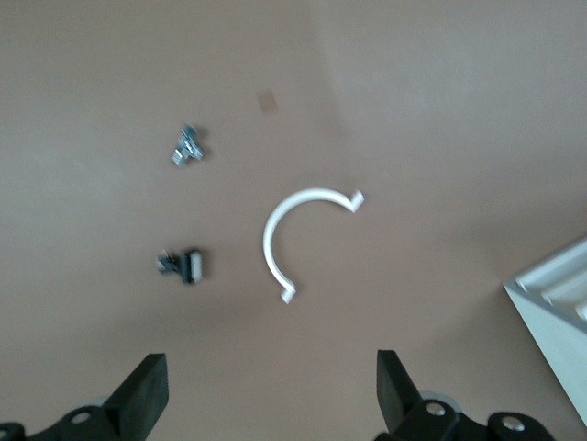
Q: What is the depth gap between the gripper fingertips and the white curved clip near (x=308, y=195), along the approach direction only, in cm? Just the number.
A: 37.1
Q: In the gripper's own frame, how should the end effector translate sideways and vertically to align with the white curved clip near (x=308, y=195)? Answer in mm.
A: 28 right; 73 up
